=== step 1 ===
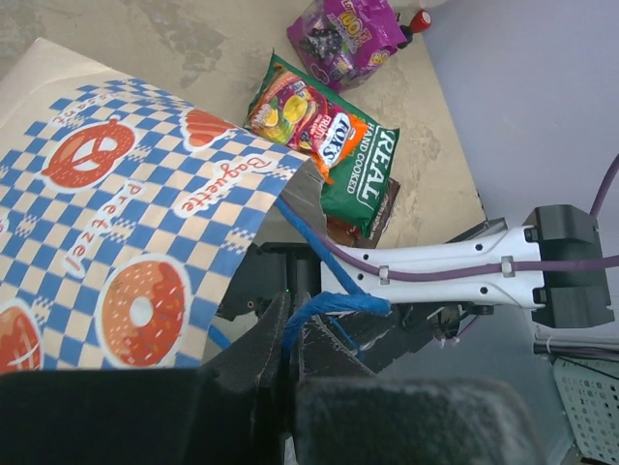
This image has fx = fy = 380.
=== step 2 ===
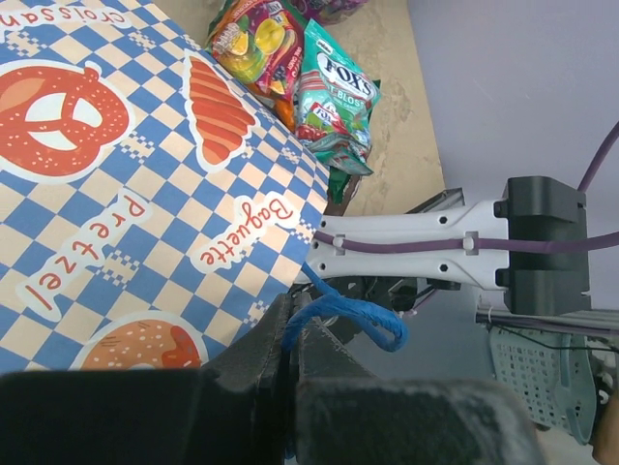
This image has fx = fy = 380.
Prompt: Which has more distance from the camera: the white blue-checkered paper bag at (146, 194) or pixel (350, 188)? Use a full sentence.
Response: Of pixel (350, 188) and the white blue-checkered paper bag at (146, 194), the camera is farther from pixel (350, 188).

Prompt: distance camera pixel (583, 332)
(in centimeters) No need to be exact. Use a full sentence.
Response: From where the picture was taken, pixel (583, 332) is about 72 cm away.

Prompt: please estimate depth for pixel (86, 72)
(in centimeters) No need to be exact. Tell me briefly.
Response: From the lens, pixel (86, 72) is about 16 cm away.

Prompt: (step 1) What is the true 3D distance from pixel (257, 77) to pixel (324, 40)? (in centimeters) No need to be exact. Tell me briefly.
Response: Straight-line distance, pixel (257, 77) to pixel (324, 40): 12 cm.

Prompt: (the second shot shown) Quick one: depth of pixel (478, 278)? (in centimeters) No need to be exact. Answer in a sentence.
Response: The distance between the camera and pixel (478, 278) comes out to 26 cm.

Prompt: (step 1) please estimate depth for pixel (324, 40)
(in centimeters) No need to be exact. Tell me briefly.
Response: The range from the camera to pixel (324, 40) is 56 cm.

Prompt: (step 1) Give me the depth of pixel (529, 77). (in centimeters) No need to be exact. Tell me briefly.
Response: The depth of pixel (529, 77) is 73 cm.

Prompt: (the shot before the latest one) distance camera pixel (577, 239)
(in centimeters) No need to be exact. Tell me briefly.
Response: The distance from the camera to pixel (577, 239) is 28 cm.

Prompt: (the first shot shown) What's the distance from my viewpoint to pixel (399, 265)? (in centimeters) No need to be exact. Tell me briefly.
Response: The range from the camera to pixel (399, 265) is 32 cm.

